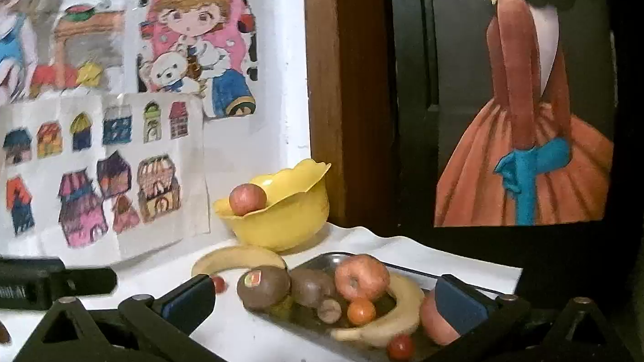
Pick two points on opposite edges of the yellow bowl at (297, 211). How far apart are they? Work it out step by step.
True size ≈ 16.5 cm
Opposite edges: (230, 227), (326, 193)
Apparent size = √((326 - 230)² + (227 - 193)²) = 102 px
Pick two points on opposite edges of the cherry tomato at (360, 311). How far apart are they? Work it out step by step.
True size ≈ 3.3 cm
Opposite edges: (348, 318), (374, 305)
Apparent size = √((374 - 348)² + (318 - 305)²) = 29 px
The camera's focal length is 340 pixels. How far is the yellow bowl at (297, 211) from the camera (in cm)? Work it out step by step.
Depth = focal length × true size / apparent size = 340 × 16.5 / 102 = 55.0 cm
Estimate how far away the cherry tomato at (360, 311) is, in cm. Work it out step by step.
Depth = focal length × true size / apparent size = 340 × 3.3 / 29 = 38.7 cm
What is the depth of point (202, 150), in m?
0.580
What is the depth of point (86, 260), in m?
0.416
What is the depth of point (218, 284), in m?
0.453
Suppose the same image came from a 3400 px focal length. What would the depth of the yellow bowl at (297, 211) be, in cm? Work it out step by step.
Depth = focal length × true size / apparent size = 3400 × 16.5 / 102 = 550.0 cm
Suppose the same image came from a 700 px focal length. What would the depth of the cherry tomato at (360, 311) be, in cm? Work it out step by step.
Depth = focal length × true size / apparent size = 700 × 3.3 / 29 = 79.7 cm
